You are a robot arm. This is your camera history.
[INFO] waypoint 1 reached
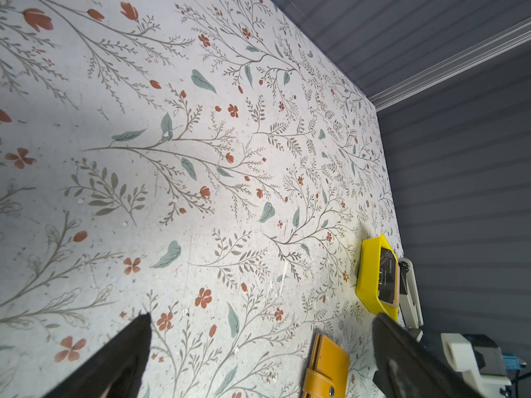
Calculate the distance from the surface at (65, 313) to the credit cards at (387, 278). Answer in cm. 45.3cm.
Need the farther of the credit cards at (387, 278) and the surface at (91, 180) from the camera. The credit cards at (387, 278).
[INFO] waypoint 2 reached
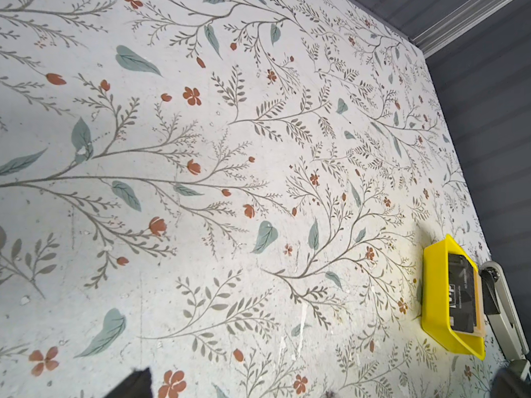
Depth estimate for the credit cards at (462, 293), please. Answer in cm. 40.6cm.
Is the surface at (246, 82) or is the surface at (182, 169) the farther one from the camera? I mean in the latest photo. The surface at (246, 82).
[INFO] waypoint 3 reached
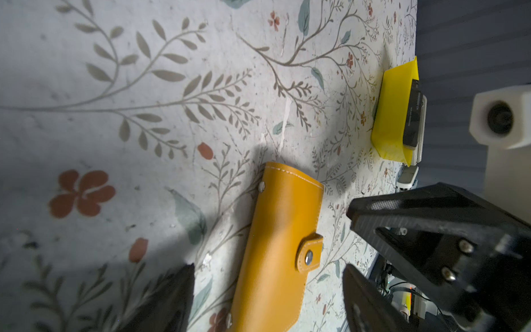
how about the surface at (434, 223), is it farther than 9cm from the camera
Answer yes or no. Yes.
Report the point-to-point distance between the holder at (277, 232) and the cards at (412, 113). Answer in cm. 28.6cm.
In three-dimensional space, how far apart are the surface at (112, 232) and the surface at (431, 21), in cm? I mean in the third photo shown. 70.9cm.
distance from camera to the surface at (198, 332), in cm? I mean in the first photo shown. 19.4cm.
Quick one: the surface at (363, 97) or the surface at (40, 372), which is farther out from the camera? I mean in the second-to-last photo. The surface at (363, 97).
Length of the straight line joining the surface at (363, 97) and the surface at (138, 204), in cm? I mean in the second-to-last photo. 36.3cm.
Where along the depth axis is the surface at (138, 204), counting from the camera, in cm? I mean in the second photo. 24.3cm.
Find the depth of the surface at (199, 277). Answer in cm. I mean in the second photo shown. 25.2cm.
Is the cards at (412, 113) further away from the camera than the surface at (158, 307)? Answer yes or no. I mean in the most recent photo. Yes.
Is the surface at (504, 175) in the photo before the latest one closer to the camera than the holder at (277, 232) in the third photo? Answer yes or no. No.
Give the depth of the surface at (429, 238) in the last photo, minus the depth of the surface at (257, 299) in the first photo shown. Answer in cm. -9.5cm.
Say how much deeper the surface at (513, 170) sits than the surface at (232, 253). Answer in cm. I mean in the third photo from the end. 31.7cm.
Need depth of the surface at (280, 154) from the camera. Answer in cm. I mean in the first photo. 32.8cm.
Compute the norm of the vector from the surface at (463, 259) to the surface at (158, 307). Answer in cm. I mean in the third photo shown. 16.8cm.
